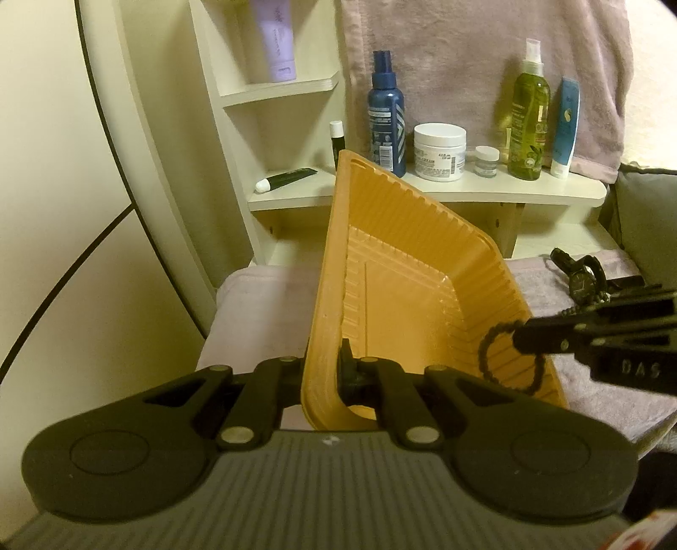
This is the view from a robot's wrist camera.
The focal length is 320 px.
- nearest pick (the point at (219, 80), the point at (465, 190)): the point at (219, 80)
- nearest pick (the point at (207, 27), the point at (83, 378)): the point at (207, 27)
- nearest pick (the point at (322, 318), the point at (318, 78)): the point at (322, 318)
- point-to-point distance the point at (322, 318)–the point at (219, 80): 29.1 centimetres
- the point at (476, 68) camera distance: 29.3 centimetres
- 3D dist the point at (207, 27) to the point at (83, 378): 44.3 centimetres
